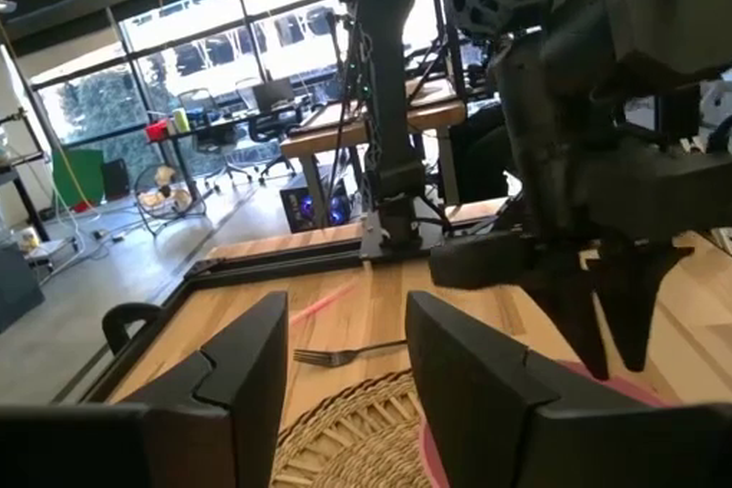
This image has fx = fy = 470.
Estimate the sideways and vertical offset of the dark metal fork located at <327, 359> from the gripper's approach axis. Right by 1.2 centimeters, down by 25.6 centimeters
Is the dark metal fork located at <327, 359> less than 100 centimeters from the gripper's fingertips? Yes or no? Yes
